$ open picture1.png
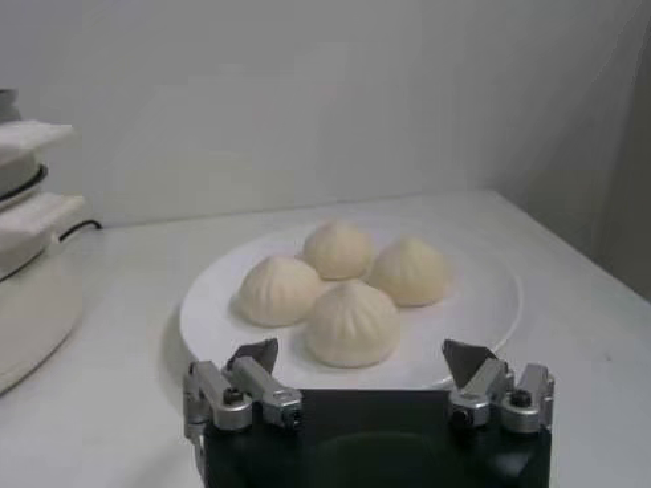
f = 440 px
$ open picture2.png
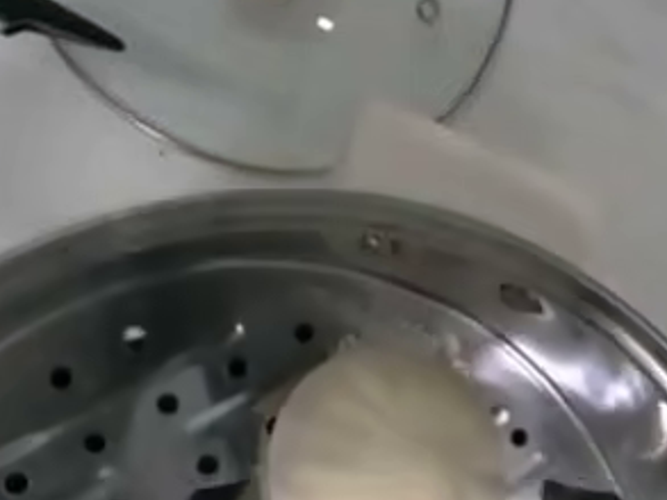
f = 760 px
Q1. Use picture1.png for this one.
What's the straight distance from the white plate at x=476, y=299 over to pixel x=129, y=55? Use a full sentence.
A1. The distance of the white plate at x=476, y=299 from pixel x=129, y=55 is about 55.3 centimeters.

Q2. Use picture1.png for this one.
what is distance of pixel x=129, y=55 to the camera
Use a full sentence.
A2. Pixel x=129, y=55 sits 61.1 centimeters from the camera.

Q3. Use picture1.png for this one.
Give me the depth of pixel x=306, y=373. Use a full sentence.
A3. In camera coordinates, pixel x=306, y=373 has a depth of 33.0 centimeters.

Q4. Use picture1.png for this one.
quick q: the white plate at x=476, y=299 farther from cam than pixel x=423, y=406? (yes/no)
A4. Yes.

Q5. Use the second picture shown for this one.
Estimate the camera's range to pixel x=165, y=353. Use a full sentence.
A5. Pixel x=165, y=353 appears at a camera distance of 22.6 centimeters.

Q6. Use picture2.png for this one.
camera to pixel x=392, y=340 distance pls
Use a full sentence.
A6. Looking through the camera, pixel x=392, y=340 is about 24.7 centimeters away.

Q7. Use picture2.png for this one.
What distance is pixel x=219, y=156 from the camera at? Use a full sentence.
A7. In camera coordinates, pixel x=219, y=156 has a depth of 40.7 centimeters.

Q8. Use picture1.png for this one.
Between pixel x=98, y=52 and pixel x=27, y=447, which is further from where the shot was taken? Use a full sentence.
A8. Looking at pixel x=27, y=447 and pixel x=98, y=52, the one further back is pixel x=98, y=52.

